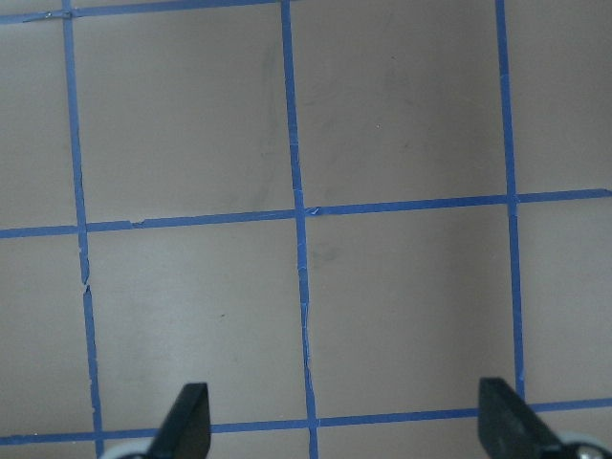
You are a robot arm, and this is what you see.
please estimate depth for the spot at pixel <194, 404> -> roughly 13.0 cm
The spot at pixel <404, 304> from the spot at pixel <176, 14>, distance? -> roughly 40.9 cm
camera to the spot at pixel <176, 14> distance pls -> roughly 48.9 cm
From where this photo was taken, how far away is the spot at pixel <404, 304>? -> roughly 50.0 cm
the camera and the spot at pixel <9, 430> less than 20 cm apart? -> no
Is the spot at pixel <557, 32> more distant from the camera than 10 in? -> yes
